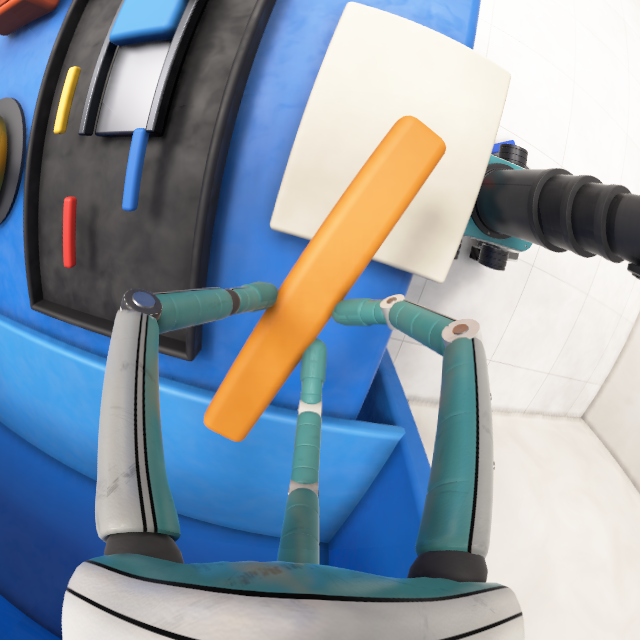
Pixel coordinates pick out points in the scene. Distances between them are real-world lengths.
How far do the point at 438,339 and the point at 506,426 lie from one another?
1.629 meters

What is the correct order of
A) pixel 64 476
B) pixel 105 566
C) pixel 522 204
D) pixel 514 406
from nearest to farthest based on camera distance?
1. pixel 105 566
2. pixel 522 204
3. pixel 64 476
4. pixel 514 406

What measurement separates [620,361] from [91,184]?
2.636 meters

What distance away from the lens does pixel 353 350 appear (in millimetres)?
367

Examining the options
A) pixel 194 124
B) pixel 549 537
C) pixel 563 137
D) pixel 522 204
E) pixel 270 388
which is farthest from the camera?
pixel 563 137

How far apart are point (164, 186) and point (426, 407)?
1.379m

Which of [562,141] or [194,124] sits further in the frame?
[562,141]

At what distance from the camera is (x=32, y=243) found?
0.275m

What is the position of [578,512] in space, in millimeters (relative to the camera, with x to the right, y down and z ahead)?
(1166, 868, 735)

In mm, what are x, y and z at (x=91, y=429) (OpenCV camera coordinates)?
(-440, 211, 414)

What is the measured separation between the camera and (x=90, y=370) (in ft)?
1.161

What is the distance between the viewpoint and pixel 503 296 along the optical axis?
1124mm

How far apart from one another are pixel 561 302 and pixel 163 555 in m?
1.671

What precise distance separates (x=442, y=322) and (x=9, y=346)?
707 millimetres

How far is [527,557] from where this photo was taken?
0.580 m

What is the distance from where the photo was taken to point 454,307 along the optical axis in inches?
45.21

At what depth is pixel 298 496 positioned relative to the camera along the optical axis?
0.116 m

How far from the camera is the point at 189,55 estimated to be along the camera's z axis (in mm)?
207

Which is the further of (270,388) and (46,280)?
(46,280)

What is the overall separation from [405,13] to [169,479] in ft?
2.671

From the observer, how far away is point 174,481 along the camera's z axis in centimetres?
46.1

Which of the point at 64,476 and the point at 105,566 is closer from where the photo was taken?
the point at 105,566

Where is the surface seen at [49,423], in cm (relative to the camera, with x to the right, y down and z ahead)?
(-60.4, 23.1, 42.4)
